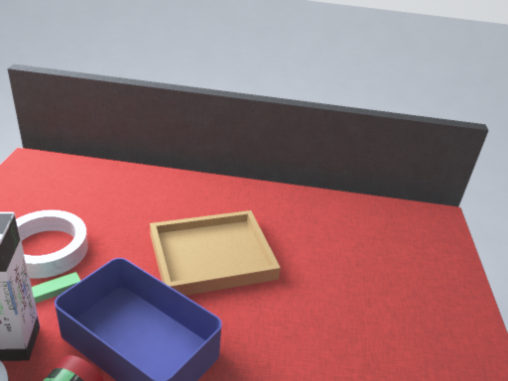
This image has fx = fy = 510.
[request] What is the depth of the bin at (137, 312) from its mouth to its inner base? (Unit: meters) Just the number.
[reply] 0.05
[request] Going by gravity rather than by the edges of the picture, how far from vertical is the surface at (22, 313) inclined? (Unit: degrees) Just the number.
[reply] 1
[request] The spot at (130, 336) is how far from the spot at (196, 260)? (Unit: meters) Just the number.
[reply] 0.13
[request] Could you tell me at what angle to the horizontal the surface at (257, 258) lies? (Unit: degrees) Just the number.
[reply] 1
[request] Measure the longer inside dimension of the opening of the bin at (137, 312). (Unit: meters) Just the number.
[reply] 0.15
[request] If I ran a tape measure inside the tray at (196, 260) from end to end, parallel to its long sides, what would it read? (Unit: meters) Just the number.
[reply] 0.13
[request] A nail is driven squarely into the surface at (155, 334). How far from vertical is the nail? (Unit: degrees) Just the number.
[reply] 0
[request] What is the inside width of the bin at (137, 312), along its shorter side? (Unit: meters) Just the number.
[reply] 0.09
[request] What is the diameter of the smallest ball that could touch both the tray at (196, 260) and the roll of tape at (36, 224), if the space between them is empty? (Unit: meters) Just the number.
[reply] 0.08
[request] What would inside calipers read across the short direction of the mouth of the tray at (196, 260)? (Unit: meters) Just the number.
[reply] 0.10
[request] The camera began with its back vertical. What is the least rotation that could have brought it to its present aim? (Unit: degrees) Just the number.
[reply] 35
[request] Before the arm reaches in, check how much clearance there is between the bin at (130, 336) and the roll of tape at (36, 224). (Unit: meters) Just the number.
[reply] 0.07
